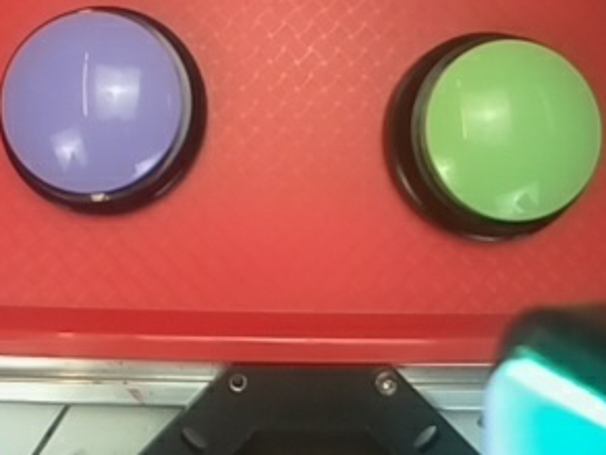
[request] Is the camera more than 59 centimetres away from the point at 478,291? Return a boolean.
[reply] false
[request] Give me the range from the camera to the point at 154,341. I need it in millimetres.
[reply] 276 millimetres
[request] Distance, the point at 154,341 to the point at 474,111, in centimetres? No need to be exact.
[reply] 16 centimetres
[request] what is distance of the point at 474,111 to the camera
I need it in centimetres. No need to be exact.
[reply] 27 centimetres
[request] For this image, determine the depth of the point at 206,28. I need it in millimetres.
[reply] 290 millimetres
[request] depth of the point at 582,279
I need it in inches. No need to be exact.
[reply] 12 inches
